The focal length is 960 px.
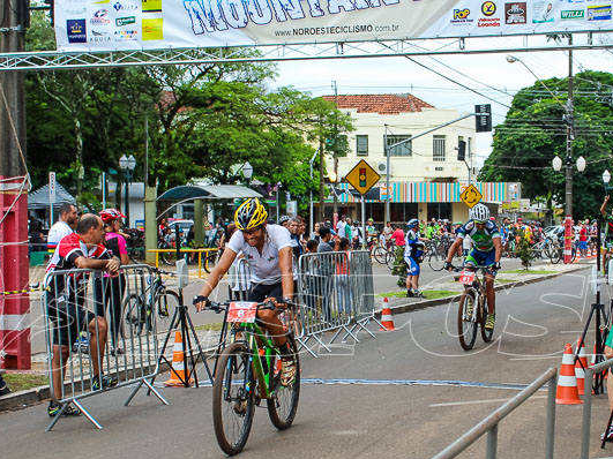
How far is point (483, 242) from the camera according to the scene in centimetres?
1346

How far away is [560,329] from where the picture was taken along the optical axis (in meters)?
16.1

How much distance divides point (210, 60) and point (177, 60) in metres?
0.45

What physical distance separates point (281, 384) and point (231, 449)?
3.11 ft

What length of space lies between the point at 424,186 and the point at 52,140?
3179cm

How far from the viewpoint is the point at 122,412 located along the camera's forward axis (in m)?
9.63

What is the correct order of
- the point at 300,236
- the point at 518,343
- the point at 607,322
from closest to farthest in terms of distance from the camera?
the point at 607,322 → the point at 518,343 → the point at 300,236

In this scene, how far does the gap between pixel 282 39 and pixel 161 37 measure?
1765 mm

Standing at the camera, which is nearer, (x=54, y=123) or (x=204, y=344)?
(x=204, y=344)

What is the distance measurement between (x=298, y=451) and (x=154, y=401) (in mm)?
3028

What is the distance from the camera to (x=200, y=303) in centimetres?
798

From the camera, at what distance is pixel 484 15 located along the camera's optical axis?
1277 centimetres

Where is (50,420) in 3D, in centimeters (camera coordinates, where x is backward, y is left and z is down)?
(-926, 238, 179)

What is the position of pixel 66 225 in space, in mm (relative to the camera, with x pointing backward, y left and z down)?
(-12638, 3017, -43)

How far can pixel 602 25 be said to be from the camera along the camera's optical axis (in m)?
12.4

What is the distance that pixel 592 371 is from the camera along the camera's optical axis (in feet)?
13.4

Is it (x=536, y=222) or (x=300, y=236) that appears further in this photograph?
(x=536, y=222)

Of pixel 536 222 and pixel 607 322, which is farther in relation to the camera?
pixel 536 222

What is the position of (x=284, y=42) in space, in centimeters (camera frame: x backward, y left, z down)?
(-1341, 29, -256)

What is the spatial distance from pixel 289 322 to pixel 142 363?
2530mm

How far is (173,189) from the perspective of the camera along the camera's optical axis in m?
34.8

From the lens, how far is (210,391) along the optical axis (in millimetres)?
10704

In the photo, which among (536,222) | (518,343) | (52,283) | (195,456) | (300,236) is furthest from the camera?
(536,222)
